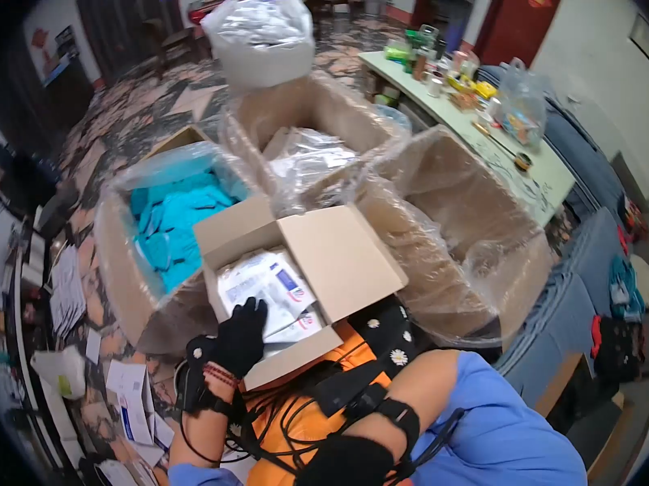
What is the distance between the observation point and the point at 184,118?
5.073ft

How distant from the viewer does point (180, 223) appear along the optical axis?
27.14 inches

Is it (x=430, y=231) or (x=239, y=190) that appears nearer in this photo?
(x=430, y=231)

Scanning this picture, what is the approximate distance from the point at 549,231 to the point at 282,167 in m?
1.691

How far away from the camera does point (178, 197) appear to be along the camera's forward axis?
0.741 metres

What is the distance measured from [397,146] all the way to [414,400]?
26.67 inches

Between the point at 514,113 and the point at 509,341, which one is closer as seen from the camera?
the point at 509,341

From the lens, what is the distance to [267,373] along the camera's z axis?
0.353 m

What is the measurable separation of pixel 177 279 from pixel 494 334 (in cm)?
94.3

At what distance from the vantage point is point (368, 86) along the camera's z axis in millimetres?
1296

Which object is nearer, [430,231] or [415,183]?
[430,231]

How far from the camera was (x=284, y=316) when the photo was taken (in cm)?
49.7

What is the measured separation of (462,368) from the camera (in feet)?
0.706

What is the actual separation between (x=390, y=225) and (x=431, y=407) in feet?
1.711

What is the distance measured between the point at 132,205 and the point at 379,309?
0.919 m

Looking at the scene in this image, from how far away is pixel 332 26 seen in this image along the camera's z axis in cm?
193.7

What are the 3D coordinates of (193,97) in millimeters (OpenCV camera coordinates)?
(-1130, -1223, 1631)

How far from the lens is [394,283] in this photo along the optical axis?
1.650 ft

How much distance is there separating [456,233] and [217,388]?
3.223 ft

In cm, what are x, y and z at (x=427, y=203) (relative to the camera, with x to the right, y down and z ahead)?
(43.8, -16.9, 98.9)

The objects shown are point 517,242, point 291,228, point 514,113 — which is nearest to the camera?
point 291,228

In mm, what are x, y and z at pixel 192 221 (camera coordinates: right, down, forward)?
(-410, -66, 695)

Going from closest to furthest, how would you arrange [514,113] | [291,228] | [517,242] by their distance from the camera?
[291,228] < [517,242] < [514,113]
